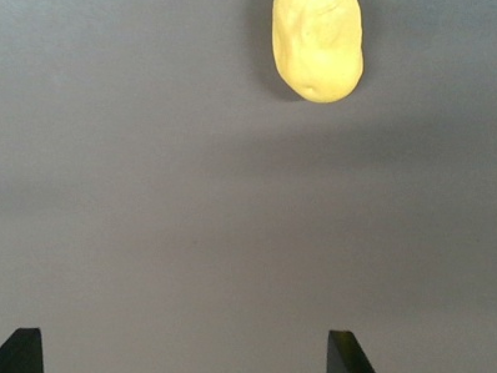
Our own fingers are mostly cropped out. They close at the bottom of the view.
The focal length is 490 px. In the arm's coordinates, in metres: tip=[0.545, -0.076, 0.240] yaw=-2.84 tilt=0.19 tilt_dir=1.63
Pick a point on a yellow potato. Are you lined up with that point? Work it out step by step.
Yellow potato: at (316, 8)
Going straight down, the gripper lands at: (216, 176)
Gap right in the image ≈ 0.067 m
Gap up in the image ≈ 0.124 m
Image right, in the arm's axes = (cos(yaw), sin(yaw)) = (cos(-2.84), sin(-2.84)) = (-0.955, -0.297)
Image up, in the arm's axes = (-sin(yaw), cos(yaw)) = (0.297, -0.955)
Move = gap right × image right + gap up × image up = 0.067 × (-0.955, -0.297) + 0.124 × (0.297, -0.955) = (-0.027, -0.138) m
Target = tip + move = (0.545, -0.076) + (-0.027, -0.138) = (0.518, -0.214) m
Distance to move = √((-0.027)² + (-0.138)²) = 0.141 m
Lined up (within 0.02 m)? 0.141 ≥ 0.02, so no
